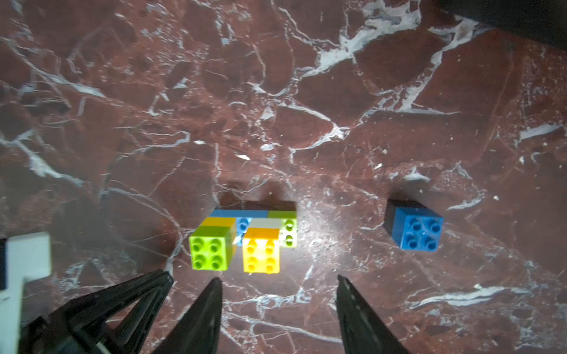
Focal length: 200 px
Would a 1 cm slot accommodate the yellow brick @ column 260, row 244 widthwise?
no
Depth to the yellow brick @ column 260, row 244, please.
17.3 cm
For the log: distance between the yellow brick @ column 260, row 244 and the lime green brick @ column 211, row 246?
4.4 cm
